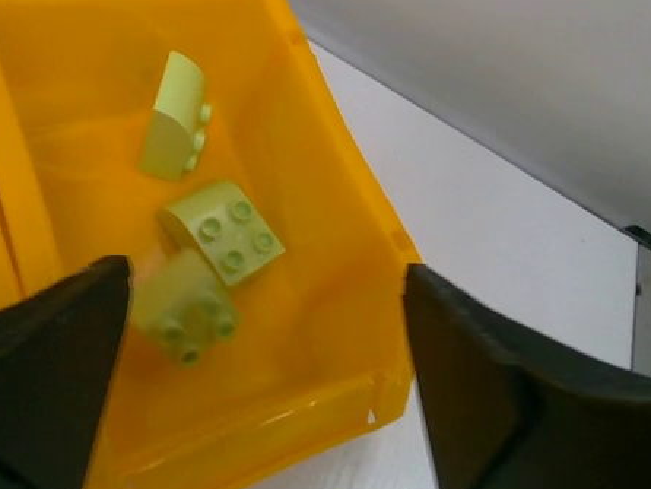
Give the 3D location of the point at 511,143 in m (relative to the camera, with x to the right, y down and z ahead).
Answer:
(0.122, -0.067, 0.382)

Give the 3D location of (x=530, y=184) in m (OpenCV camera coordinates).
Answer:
(0.123, -0.036, 0.351)

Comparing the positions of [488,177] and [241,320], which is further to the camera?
[488,177]

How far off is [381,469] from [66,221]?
16.6 centimetres

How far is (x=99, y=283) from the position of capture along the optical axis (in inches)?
4.97

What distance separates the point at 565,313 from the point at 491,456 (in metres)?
0.256

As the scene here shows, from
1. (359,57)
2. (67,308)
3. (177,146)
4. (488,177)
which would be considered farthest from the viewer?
(359,57)

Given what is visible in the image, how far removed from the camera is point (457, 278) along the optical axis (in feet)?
0.989

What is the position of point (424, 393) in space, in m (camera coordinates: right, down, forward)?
(0.021, 0.032, 0.129)

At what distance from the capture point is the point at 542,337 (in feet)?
0.322

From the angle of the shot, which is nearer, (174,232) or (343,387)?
(343,387)

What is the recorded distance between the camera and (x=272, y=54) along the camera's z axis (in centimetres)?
22.3

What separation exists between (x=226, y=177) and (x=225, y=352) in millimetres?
82

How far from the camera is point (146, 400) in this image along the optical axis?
0.706 ft

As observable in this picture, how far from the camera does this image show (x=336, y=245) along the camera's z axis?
21.9 centimetres

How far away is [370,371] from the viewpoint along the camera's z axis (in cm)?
21.3

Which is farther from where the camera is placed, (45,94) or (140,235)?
(140,235)

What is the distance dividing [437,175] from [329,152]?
13.0cm

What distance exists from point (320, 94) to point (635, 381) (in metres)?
0.160

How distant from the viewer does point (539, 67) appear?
342 mm

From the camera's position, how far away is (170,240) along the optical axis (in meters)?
0.244

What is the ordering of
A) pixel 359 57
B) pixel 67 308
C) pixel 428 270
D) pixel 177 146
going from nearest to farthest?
1. pixel 67 308
2. pixel 428 270
3. pixel 177 146
4. pixel 359 57

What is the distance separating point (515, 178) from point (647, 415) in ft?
1.032
